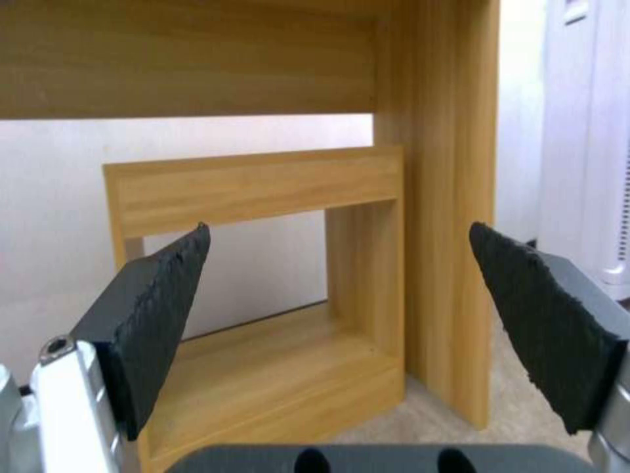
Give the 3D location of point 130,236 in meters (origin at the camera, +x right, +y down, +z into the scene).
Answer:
(-0.286, -0.002, 0.485)

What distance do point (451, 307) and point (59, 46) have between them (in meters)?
0.83

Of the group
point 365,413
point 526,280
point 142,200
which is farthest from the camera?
point 365,413

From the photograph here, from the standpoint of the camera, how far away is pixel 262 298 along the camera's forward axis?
106.0 centimetres

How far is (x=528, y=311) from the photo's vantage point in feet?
0.31

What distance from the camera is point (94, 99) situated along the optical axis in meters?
0.59

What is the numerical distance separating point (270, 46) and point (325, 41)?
135mm

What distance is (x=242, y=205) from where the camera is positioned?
0.54m

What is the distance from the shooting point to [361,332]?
82.7 centimetres

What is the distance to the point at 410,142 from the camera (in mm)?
722

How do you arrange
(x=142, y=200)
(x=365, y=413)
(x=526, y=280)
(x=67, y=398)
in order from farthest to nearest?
(x=365, y=413) > (x=142, y=200) > (x=526, y=280) > (x=67, y=398)

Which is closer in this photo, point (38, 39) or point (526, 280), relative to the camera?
point (526, 280)

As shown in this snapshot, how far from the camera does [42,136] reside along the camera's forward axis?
0.80 m

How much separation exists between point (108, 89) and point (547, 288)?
0.72m

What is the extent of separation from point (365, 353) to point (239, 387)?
0.951 ft

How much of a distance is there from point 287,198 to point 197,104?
269mm

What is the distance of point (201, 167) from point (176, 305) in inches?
17.67

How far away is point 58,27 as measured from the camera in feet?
1.82

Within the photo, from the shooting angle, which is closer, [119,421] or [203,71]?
[119,421]

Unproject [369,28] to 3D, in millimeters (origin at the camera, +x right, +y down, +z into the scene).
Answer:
(128, -389, 785)

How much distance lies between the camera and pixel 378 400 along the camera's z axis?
0.69m

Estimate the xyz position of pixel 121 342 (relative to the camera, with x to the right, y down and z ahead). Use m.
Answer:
(-0.046, 0.019, 0.074)
